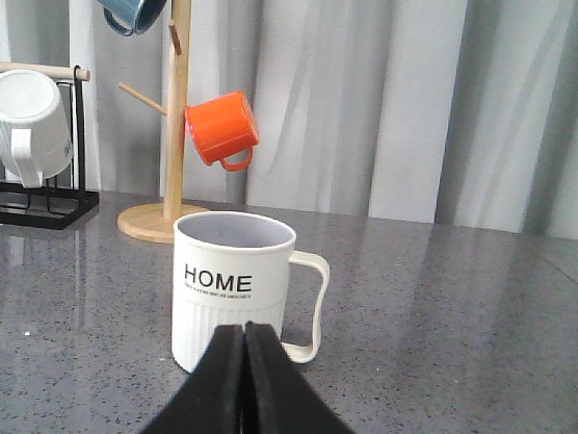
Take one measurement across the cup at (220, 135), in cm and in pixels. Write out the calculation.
True size ≈ 7.5 cm
Opposite edges: (195, 144), (256, 124)
Apparent size = √((256 − 195)² + (144 − 124)²) = 64 px
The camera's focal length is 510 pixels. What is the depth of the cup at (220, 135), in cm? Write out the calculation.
Distance = focal length × true size ÷ apparent size = 510 × 7.5 ÷ 64 = 59.8 cm
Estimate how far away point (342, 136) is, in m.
0.743
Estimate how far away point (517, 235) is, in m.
0.742
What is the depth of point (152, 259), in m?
0.541
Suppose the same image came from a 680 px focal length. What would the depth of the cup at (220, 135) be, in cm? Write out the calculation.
Distance = focal length × true size ÷ apparent size = 680 × 7.5 ÷ 64 = 79.7 cm
